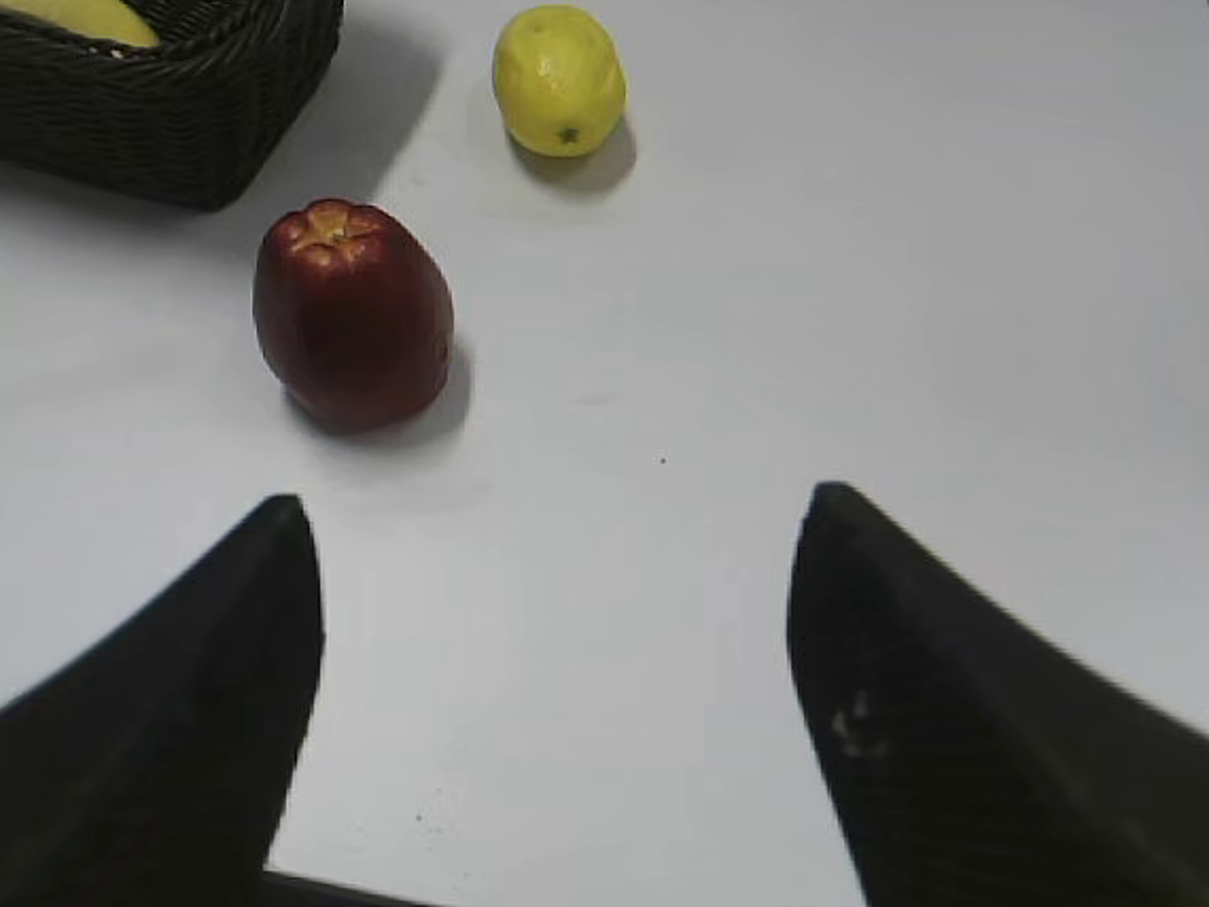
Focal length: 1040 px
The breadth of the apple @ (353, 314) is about 7.2 centimetres.
